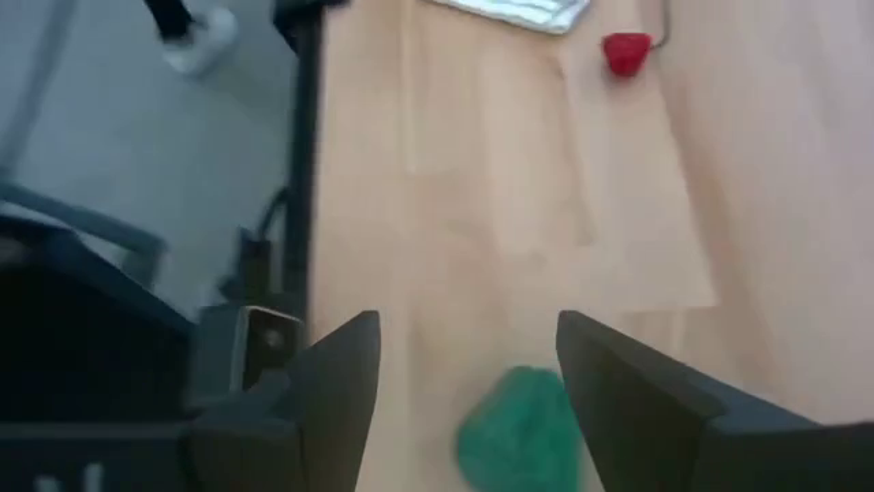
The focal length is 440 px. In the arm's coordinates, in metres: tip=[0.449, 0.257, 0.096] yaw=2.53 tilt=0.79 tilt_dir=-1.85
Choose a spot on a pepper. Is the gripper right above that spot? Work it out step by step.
Pepper: at (519, 431)
Spot straight below the gripper: (520, 363)
Offset right in the image: about 0.001 m
Offset up in the image: about -0.026 m
Image right, in the arm's axes = (cos(yaw), sin(yaw)) = (cos(2.53), sin(2.53)) = (-0.819, 0.574)
Image up, in the arm's axes = (-sin(yaw), cos(yaw)) = (-0.574, -0.819)
Move = offset right * image right + offset up * image up = 0.001 * (-0.819, 0.574) + (-0.026) * (-0.574, -0.819) = (0.014, 0.022) m
Target = tip + move = (0.449, 0.257) + (0.014, 0.022) = (0.463, 0.279) m
Length of the move = sqrt(0.014^2 + 0.022^2) = 0.026 m
Lined up (within 0.02 m)? 0.026 >= 0.02, so no
